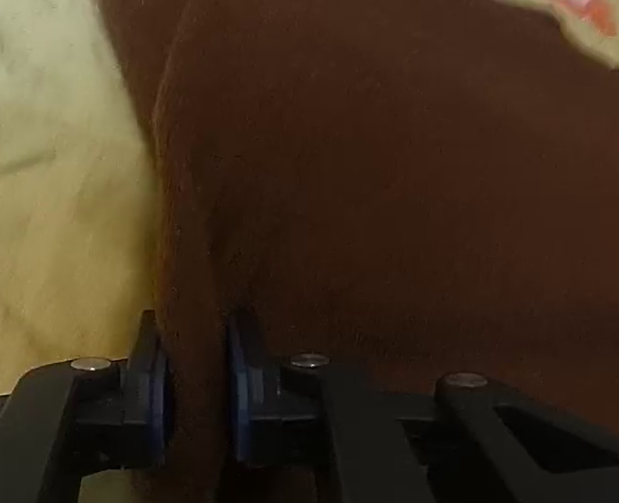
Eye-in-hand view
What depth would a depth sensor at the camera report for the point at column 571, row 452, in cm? About 8.7 cm.
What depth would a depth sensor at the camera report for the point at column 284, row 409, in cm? About 10.4 cm.
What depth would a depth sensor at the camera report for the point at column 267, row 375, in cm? About 11.2 cm.
